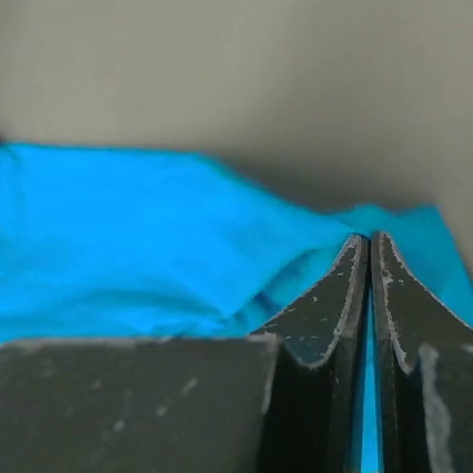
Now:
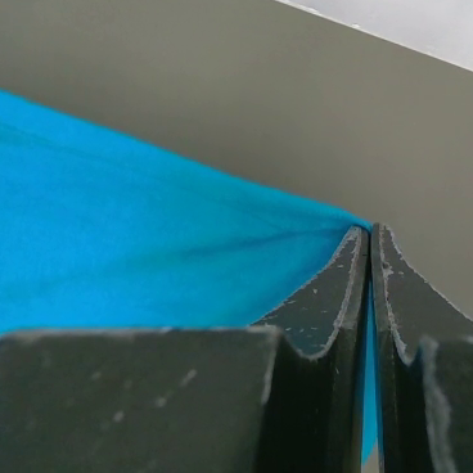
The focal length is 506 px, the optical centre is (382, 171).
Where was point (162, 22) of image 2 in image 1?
out of view
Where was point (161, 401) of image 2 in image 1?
on the gripper
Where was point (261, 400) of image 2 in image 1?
on the gripper
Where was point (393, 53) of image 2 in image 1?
out of view
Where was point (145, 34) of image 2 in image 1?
out of view
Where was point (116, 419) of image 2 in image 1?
on the gripper
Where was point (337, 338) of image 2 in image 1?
on the gripper
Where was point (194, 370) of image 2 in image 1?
on the gripper
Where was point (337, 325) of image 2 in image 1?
on the gripper
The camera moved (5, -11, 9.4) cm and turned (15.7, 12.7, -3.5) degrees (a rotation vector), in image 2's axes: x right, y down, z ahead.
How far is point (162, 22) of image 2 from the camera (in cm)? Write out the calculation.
Same point in image 1: out of view, so can't triangulate
Estimated depth ≈ 32.3 cm
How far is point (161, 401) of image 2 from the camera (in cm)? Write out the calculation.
Same point in image 1: it moves with the camera, so can't triangulate
Estimated depth ≈ 3.1 cm
